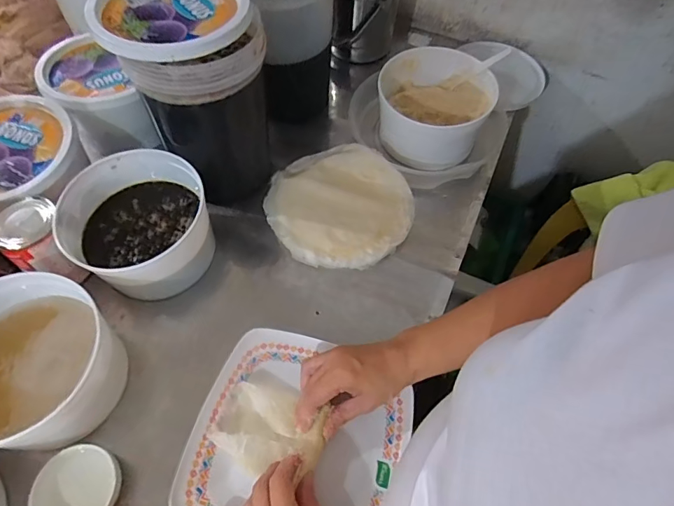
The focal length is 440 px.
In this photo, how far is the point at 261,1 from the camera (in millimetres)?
543

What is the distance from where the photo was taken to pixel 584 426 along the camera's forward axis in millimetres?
214

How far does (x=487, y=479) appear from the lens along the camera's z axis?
0.23m

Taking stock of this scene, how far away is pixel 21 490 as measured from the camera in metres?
0.46

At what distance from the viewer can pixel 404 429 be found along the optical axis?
483mm

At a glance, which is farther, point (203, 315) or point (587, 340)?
point (203, 315)

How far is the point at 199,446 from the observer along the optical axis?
1.558 ft

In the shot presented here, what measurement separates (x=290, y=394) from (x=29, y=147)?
45.9 centimetres

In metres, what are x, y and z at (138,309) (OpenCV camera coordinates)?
(-0.252, 0.072, 0.567)

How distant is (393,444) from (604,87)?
32.57 inches

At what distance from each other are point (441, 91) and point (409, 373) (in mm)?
485

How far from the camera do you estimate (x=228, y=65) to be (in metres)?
0.47

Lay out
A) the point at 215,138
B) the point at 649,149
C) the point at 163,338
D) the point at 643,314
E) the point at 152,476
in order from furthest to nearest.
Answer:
the point at 649,149
the point at 215,138
the point at 163,338
the point at 152,476
the point at 643,314

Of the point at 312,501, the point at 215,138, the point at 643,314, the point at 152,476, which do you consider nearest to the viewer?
the point at 643,314

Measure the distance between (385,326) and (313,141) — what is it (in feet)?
1.20

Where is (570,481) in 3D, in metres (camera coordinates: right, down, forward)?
(0.109, 0.107, 0.206)

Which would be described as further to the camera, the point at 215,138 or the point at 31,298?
the point at 215,138

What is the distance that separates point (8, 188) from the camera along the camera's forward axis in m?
0.54

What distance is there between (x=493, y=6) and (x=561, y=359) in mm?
839

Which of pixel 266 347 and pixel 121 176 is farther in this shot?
pixel 121 176

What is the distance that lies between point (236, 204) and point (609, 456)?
1.911 feet

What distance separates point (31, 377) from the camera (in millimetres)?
459

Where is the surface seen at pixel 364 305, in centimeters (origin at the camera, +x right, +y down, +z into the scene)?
(3.6, 6.9, 57.7)
